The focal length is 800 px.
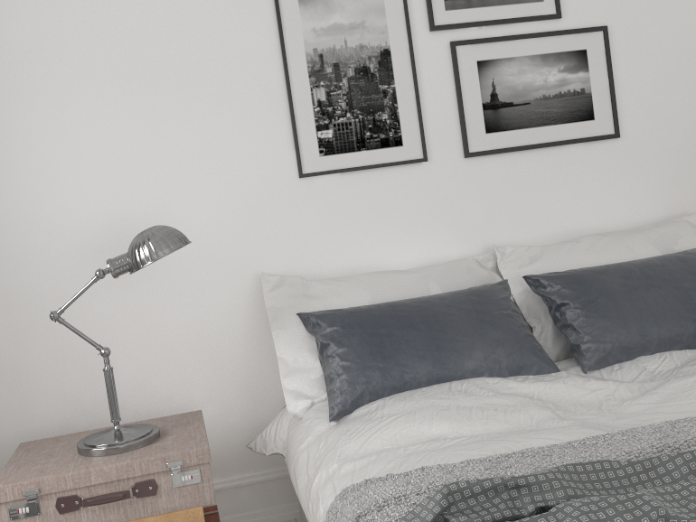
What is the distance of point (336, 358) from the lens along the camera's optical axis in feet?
8.85

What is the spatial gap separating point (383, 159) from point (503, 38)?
73 centimetres

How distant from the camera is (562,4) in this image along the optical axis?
346 centimetres

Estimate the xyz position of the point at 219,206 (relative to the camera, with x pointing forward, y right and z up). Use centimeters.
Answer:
(316, -51, 22)

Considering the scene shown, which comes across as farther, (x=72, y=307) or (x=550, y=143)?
(x=550, y=143)

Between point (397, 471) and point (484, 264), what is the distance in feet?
4.66

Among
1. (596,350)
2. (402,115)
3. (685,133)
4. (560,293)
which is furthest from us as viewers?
(685,133)

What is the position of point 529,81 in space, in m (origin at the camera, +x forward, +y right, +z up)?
(3.43, 0.77, 0.76)

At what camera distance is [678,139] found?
11.8 ft

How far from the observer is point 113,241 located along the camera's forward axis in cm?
308

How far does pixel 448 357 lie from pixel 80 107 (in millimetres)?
1666

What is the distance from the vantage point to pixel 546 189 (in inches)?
137

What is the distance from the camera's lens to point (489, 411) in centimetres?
244

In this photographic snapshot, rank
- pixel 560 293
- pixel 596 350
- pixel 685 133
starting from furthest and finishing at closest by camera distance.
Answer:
pixel 685 133
pixel 560 293
pixel 596 350

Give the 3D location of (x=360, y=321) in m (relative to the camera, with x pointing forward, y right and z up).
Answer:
(2.78, 0.04, -0.21)

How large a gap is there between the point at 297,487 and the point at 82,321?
116 cm

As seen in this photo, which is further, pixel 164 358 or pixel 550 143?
pixel 550 143

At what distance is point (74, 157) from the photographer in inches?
119

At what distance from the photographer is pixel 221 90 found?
3.15 metres

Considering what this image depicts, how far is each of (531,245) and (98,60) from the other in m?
1.93

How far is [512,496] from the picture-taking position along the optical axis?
1.67 m

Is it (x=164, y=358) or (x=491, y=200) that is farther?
(x=491, y=200)

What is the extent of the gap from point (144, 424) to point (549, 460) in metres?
1.42
